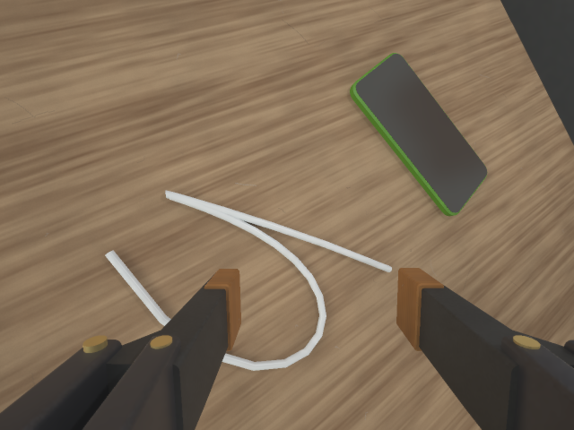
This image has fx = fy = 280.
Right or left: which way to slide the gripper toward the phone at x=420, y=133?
Right.
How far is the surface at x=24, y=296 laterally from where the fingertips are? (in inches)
Left 6 inches.
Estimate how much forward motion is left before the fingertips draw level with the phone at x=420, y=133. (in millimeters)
Roughly 152 millimeters.
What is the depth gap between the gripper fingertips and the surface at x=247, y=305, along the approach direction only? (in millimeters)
Roughly 69 millimeters.
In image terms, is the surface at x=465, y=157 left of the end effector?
Nope.
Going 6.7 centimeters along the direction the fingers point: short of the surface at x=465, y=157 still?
Yep.
